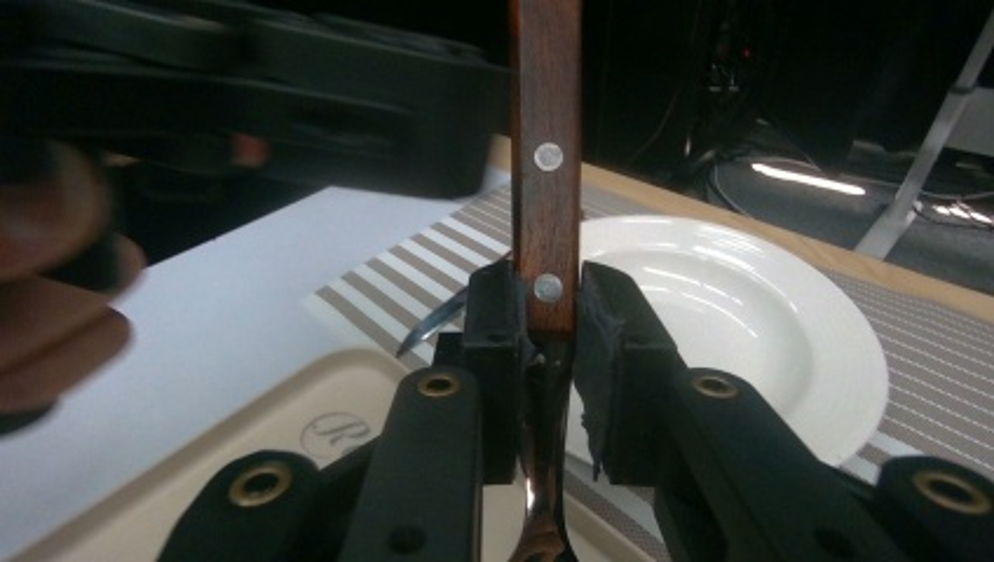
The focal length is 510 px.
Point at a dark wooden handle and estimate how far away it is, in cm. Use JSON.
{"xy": [535, 188], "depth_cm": 8.8}
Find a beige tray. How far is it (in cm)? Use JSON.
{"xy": [320, 415], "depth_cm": 28.8}
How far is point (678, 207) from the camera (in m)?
0.478
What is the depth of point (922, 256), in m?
1.336
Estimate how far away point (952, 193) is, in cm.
153.7
